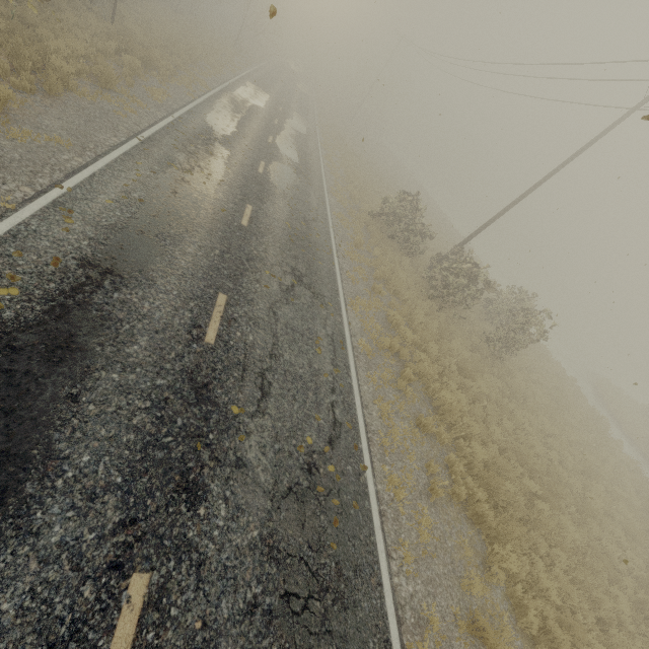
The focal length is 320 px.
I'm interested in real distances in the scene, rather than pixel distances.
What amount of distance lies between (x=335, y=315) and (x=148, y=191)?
19.2ft

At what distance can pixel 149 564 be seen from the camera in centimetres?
355

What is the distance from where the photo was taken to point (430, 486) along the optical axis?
7223mm

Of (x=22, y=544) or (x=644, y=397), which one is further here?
(x=644, y=397)

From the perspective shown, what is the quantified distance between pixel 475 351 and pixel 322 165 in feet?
49.5

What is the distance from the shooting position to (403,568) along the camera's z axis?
5590 millimetres

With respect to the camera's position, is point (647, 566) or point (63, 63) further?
point (647, 566)

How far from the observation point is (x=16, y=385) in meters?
3.96

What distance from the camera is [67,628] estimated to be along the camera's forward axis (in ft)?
9.69

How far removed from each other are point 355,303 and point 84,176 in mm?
7960

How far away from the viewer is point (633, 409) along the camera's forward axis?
93.7ft

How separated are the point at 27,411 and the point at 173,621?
9.44 feet

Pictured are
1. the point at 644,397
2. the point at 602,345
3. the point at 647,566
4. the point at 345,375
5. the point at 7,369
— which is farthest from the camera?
the point at 602,345

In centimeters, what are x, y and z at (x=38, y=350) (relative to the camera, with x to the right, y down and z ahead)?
(-385, 35, 436)

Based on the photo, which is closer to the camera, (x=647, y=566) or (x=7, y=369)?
(x=7, y=369)

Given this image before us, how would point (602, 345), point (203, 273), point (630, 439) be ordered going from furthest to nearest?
point (602, 345) > point (630, 439) > point (203, 273)

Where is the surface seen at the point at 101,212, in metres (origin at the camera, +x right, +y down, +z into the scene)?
(-4.65, -2.34, 6.79)

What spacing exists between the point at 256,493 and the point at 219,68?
2840 centimetres

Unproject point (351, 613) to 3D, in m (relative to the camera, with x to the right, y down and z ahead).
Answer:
(0.37, 3.98, 4.48)

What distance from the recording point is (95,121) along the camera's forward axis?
9375mm
